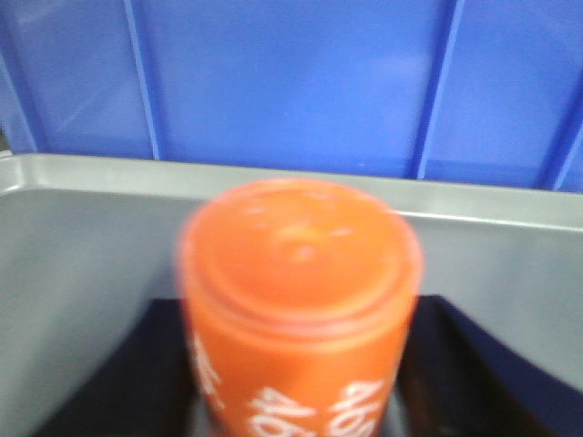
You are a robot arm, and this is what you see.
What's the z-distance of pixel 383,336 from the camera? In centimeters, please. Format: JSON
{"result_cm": 7.2}

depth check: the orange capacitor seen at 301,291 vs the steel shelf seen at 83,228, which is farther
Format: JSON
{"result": "steel shelf"}

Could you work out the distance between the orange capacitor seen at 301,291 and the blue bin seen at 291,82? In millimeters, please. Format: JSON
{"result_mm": 161}

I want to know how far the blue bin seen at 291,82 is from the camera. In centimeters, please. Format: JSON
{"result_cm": 21.8}

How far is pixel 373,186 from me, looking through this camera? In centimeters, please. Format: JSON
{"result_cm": 23.6}

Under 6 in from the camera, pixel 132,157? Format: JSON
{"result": false}

